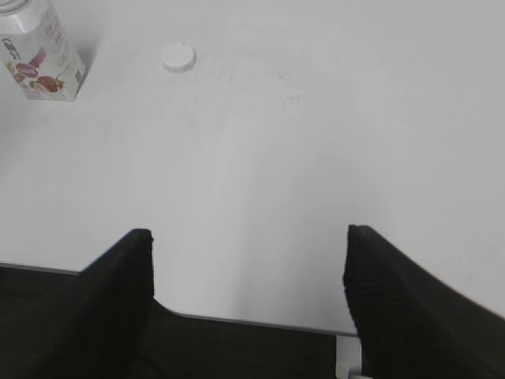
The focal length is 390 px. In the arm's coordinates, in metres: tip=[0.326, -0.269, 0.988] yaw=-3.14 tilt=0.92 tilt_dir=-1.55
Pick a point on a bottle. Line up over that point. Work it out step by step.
Bottle: pixel (43, 61)
Where the gripper would land: (253, 335)
Error right in the picture ≈ -0.202 m
Error up in the picture ≈ 0.248 m
Picture right, in the arm's axes = (cos(yaw), sin(yaw)) = (cos(-3.14), sin(-3.14)) = (-1.000, -0.002)
Picture up, in the arm's axes = (-sin(yaw), cos(yaw)) = (0.002, -1.000)
Move = error right * picture right + error up * picture up = -0.202 * (-1.000, -0.002) + 0.248 * (0.002, -1.000) = (0.202, -0.248) m
New position = tip + move = (0.326, -0.269) + (0.202, -0.248) = (0.528, -0.517) m
Length of the move = sqrt(0.202^2 + (-0.248)^2) = 0.320 m
Lined up to begin with (within 0.02 m)? 0.320 >= 0.02, so no
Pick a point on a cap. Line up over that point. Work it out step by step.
Cap: pixel (177, 54)
Where the gripper would land: (253, 335)
Error right in the picture ≈ -0.084 m
Error up in the picture ≈ 0.307 m
Picture right, in the arm's axes = (cos(yaw), sin(yaw)) = (cos(-3.14), sin(-3.14)) = (-1.000, -0.002)
Picture up, in the arm's axes = (-sin(yaw), cos(yaw)) = (0.002, -1.000)
Move = error right * picture right + error up * picture up = -0.084 * (-1.000, -0.002) + 0.307 * (0.002, -1.000) = (0.085, -0.307) m
New position = tip + move = (0.326, -0.269) + (0.085, -0.307) = (0.411, -0.576) m
Length of the move = sqrt(0.085^2 + (-0.307)^2) = 0.319 m
Lined up to begin with (within 0.02 m)? 0.319 >= 0.02, so no
